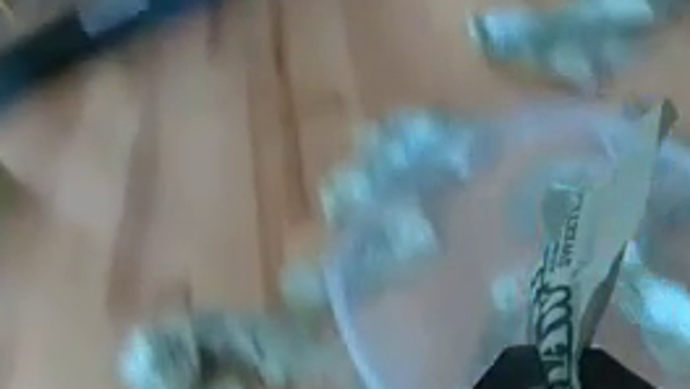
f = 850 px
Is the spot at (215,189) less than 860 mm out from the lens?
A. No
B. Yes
B
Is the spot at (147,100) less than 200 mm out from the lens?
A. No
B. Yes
A
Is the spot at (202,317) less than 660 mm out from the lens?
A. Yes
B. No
A
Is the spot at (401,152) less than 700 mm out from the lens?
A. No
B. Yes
B
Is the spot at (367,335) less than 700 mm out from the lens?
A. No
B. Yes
B
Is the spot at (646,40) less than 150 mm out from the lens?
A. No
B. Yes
A
